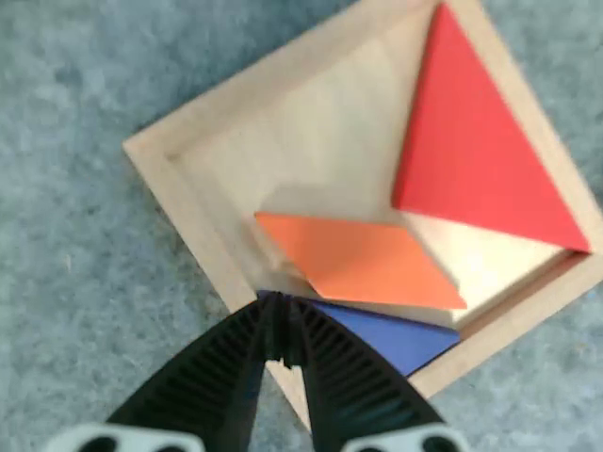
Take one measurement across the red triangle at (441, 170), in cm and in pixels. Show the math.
Actual size ≈ 4.7 cm
Endpoints: (392, 200), (518, 125)
Size in pixels = √((518 - 392)² + (200 - 125)²) = 147 px
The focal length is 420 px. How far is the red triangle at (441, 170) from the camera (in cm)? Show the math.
Depth = focal length × actual size / size in pixels = 420 × 4.7 / 147 = 13.4 cm
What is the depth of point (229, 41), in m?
0.138
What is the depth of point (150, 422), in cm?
7.6
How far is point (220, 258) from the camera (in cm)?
13.1
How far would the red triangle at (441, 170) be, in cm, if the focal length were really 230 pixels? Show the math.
Depth = focal length × actual size / size in pixels = 230 × 4.7 / 147 = 7.4 cm
